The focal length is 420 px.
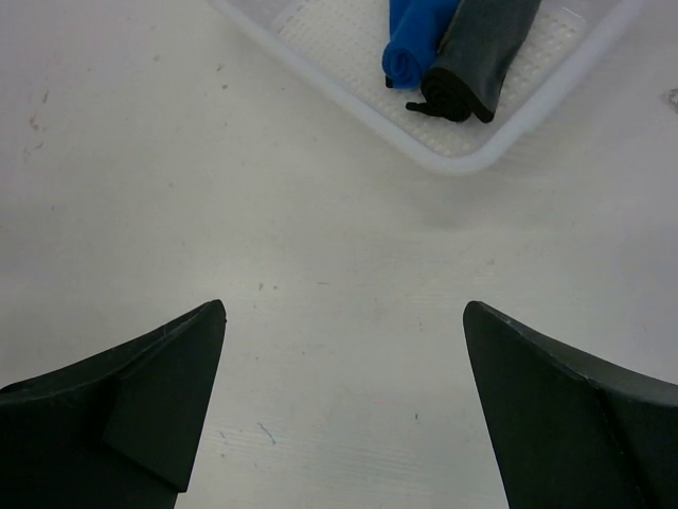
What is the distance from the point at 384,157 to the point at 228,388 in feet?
0.870

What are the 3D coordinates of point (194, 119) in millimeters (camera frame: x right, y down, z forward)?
(-171, -158, 463)

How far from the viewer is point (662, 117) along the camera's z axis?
1.155ft

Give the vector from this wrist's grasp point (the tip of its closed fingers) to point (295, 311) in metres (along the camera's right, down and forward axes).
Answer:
(-0.048, 0.029, 0.242)

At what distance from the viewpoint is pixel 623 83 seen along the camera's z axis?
0.365m

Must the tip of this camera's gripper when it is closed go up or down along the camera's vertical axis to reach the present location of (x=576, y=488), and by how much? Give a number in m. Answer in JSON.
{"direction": "down", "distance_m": 0.025}

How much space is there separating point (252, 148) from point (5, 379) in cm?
36.9

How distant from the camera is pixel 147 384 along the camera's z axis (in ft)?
0.304

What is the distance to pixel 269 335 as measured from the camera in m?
0.393

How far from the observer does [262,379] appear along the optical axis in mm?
386

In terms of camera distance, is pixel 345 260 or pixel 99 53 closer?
pixel 345 260

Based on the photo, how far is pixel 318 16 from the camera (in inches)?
17.62

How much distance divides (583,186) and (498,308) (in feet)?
0.422

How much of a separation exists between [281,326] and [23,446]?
1.103ft

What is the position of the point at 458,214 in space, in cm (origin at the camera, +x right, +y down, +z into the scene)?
(10.0, -4.2, 37.5)

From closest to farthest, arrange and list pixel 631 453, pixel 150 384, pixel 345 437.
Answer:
1. pixel 631 453
2. pixel 150 384
3. pixel 345 437

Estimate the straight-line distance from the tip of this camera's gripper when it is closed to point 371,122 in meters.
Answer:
0.190

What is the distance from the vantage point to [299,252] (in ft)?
1.320

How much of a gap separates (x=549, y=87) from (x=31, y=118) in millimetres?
594

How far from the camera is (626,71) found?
0.366 m

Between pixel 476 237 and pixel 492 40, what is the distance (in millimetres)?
164

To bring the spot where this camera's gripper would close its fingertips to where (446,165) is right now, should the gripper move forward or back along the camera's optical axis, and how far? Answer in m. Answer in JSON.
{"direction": "forward", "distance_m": 0.130}

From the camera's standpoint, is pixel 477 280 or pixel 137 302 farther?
pixel 137 302

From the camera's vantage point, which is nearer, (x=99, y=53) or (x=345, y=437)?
(x=345, y=437)

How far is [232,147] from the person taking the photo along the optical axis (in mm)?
444

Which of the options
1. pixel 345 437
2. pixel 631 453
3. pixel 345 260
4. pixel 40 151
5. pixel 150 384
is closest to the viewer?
pixel 631 453

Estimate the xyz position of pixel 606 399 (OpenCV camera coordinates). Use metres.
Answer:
(0.043, 0.023, 0.068)
